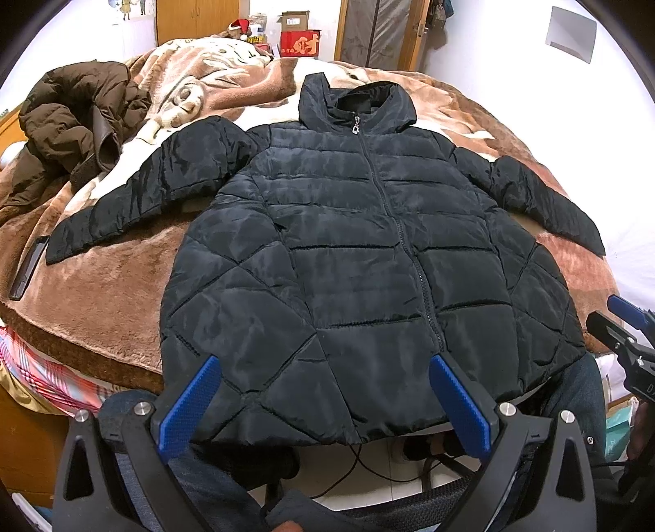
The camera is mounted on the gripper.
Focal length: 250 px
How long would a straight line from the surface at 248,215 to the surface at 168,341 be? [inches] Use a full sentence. Between the surface at 248,215 and the surface at 168,341, the distance is 6.4 inches.
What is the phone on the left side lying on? The phone is lying on a brown, fuzzy blanket.
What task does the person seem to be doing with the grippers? They seem to be spreading out or folding a jacket.
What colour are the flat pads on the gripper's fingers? The pads on the gripper's fingers are blue.
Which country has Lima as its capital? Peru
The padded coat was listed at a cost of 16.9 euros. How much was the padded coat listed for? 16.9 euros
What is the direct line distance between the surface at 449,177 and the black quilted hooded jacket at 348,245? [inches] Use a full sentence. Taking depth into account, the surface at 449,177 and the black quilted hooded jacket at 348,245 are 10.7 inches apart.
